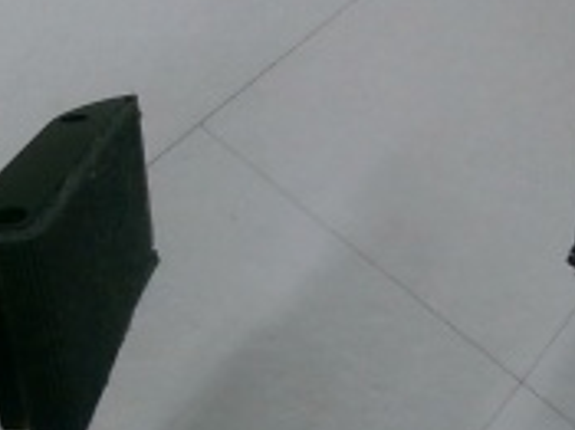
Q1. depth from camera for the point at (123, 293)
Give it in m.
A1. That's 0.098 m.

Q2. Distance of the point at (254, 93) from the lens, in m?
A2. Depth: 0.169 m.

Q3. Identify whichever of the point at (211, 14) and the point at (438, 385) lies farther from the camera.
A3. The more distant is the point at (211, 14).

